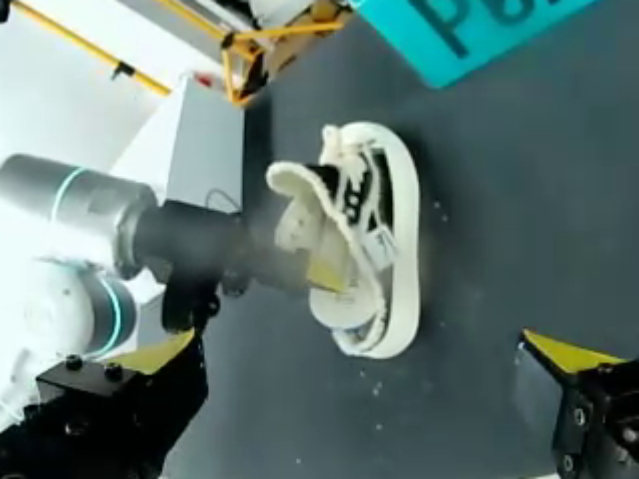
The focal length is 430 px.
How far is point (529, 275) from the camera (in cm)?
33.3
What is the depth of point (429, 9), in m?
0.386
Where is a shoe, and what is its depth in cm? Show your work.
Location: (349, 217)
Opposite edges: (276, 242), (416, 239)
Apparent span = sqrt((416 - 276)**2 + (242 - 239)**2) = 140 px
Actual span ~ 13.5 cm
Distance = focal length * actual span / apparent span = 430 * 13.5 / 140 = 41.5 cm
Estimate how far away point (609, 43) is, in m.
0.353
